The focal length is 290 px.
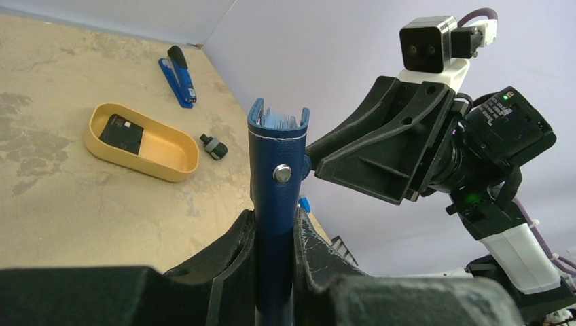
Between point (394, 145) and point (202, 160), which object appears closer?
point (394, 145)

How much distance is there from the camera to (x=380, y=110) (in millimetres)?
252

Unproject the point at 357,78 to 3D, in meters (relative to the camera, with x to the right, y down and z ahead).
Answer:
(0.167, -0.224, 0.746)

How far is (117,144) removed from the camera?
486mm

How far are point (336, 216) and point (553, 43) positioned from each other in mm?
615

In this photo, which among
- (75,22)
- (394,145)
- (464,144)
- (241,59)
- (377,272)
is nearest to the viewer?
(394,145)

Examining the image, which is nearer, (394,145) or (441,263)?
(394,145)

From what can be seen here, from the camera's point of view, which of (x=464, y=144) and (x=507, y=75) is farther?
(x=507, y=75)

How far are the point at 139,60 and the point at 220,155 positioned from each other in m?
0.30

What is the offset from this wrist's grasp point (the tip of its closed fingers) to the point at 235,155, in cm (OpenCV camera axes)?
(-13.5, -5.2, 58.6)

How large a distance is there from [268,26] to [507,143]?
72.5cm

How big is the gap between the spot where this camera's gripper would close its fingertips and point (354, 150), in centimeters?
8.8

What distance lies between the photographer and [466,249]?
0.69 m

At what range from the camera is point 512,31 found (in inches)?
24.12

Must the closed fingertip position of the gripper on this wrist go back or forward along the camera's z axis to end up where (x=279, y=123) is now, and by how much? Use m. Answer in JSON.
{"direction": "back", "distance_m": 0.044}

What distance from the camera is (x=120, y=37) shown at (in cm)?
67.0

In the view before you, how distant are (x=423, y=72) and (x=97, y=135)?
1.630ft

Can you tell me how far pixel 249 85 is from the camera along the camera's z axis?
88.0 cm

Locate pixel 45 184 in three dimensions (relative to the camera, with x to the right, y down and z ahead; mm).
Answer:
(-344, 26, 401)

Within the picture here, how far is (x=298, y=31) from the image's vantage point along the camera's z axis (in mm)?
789

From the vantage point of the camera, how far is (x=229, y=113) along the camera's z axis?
2.690 ft

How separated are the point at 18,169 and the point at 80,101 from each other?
168mm

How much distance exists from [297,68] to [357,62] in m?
0.17

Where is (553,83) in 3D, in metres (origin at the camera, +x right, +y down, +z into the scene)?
(0.546, -0.171, 0.604)

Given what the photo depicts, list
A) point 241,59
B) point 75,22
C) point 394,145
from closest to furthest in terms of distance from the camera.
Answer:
point 394,145
point 75,22
point 241,59

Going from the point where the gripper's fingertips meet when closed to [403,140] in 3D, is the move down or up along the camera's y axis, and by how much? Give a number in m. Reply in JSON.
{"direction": "up", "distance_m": 0.044}

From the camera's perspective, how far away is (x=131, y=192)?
48.5 centimetres
